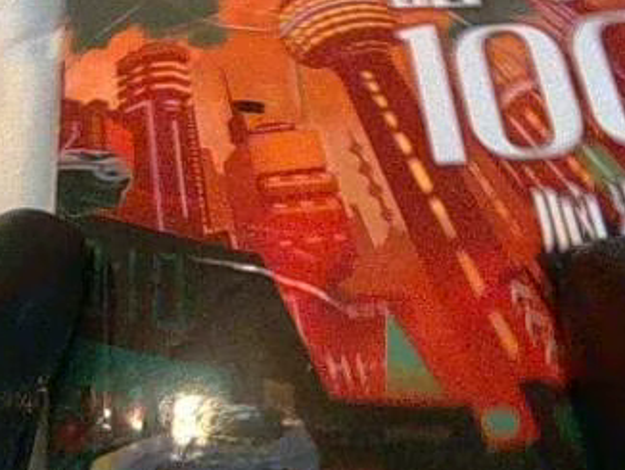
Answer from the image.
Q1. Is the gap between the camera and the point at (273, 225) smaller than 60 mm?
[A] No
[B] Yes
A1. [A]

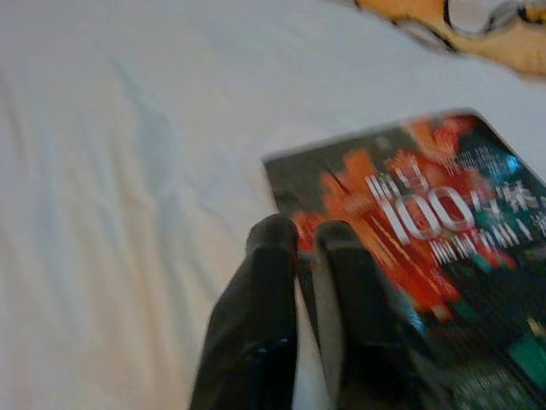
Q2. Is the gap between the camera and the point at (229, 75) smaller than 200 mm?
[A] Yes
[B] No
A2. [B]

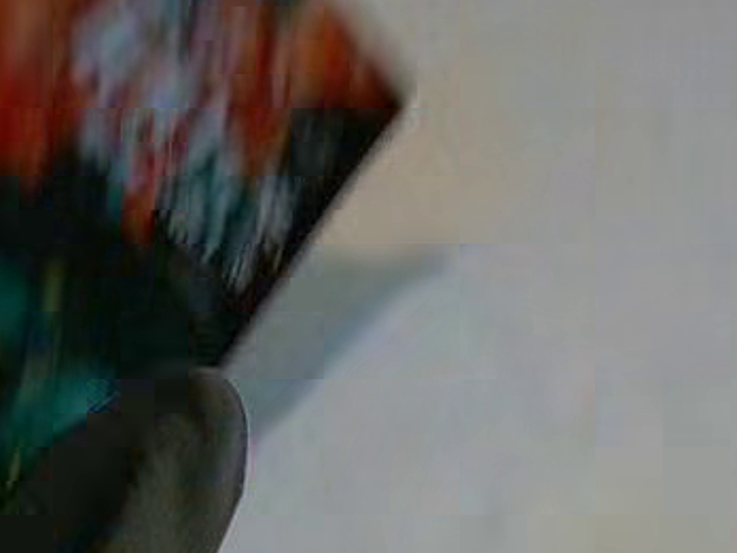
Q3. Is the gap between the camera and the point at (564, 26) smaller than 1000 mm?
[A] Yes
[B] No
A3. [A]

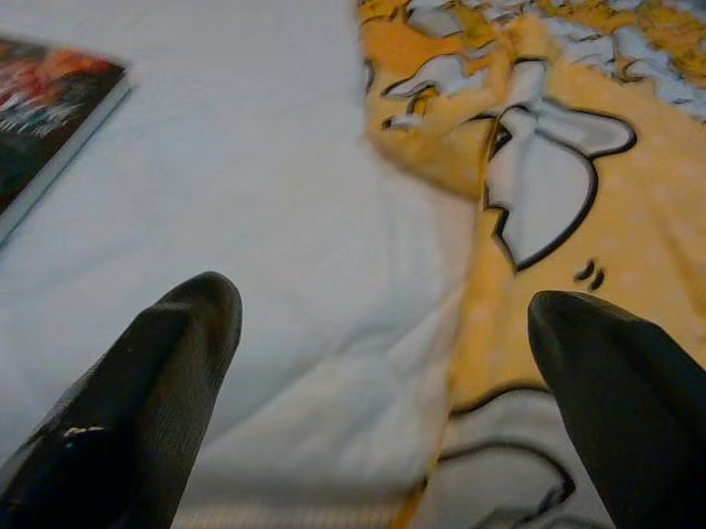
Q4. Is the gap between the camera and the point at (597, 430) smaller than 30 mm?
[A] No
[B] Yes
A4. [A]

